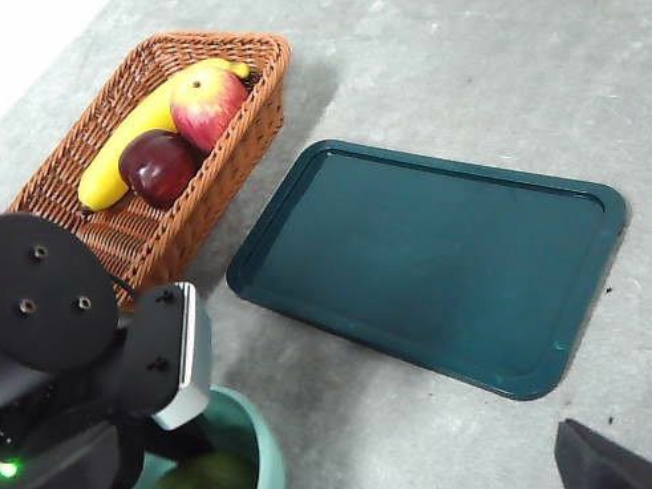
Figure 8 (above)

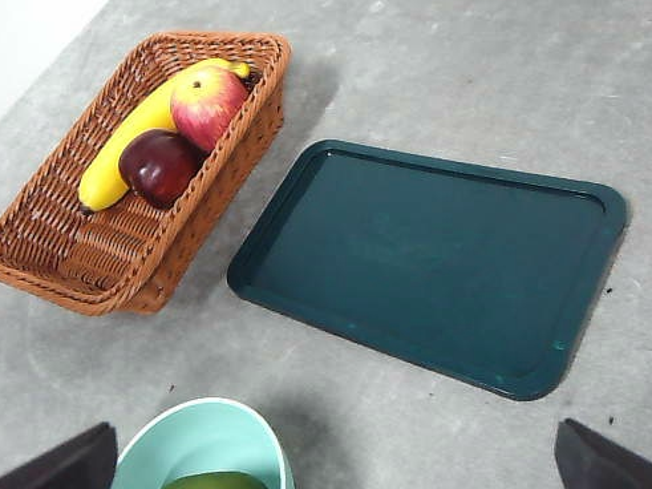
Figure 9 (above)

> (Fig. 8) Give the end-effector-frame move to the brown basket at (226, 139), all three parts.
Left by 3.5 in, up by 0.6 in and forward by 15.3 in
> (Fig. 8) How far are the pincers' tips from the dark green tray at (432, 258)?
Approx. 12.5 in
